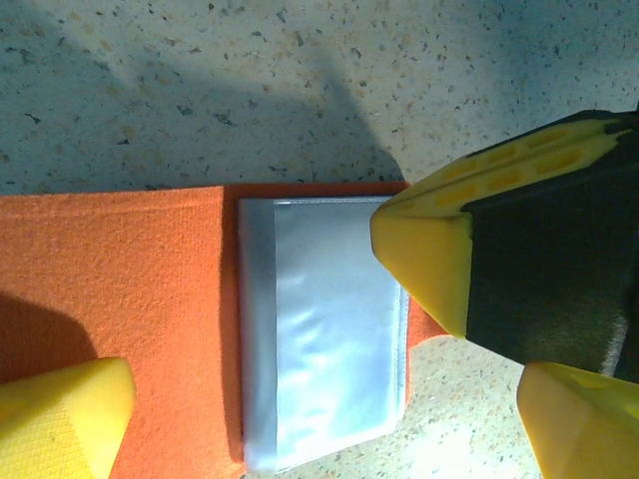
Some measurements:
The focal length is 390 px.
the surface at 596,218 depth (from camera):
7 cm
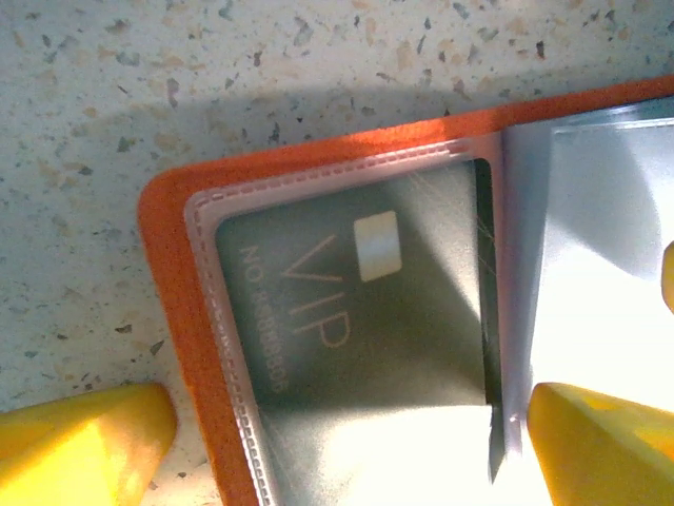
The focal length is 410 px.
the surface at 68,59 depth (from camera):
7 cm
